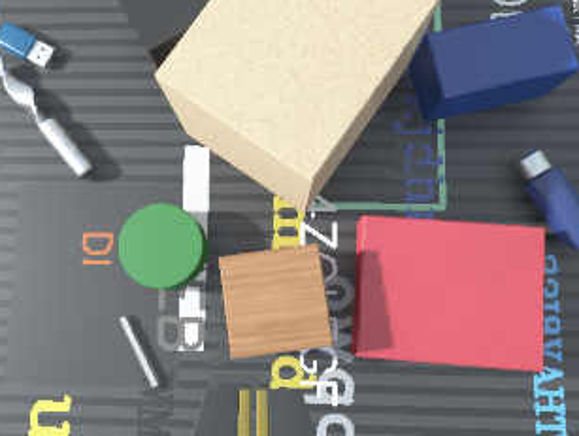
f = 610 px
Query: How far does the box at (297, 51) lie from the point of view of this shot? Report lengths in millimeters.
Result: about 249 mm
Query: Give me the range from the camera to the cylinder at (163, 246). Report lengths in millimeters.
Result: about 305 mm
Query: What's the camera depth reading for the plug at (557, 201)? Report lengths in millimeters.
Result: about 315 mm
